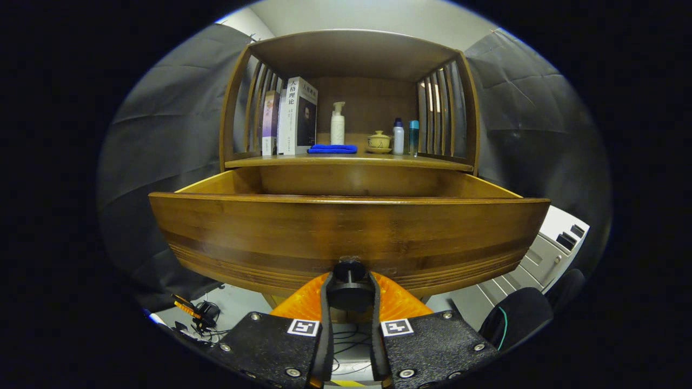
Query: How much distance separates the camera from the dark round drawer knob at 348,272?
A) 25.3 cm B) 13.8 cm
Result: B)
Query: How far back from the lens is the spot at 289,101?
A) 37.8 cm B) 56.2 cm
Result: A)
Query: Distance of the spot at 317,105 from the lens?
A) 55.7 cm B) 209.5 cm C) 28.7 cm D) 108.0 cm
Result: A)
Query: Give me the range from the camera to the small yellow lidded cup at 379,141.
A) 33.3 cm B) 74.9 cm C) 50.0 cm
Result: C)
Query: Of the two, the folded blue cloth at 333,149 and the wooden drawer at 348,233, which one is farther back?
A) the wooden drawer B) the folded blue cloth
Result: B)
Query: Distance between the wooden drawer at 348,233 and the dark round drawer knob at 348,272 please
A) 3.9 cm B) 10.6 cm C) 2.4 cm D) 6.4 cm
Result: A)
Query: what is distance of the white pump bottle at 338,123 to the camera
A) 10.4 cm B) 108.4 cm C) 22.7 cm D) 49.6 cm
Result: D)
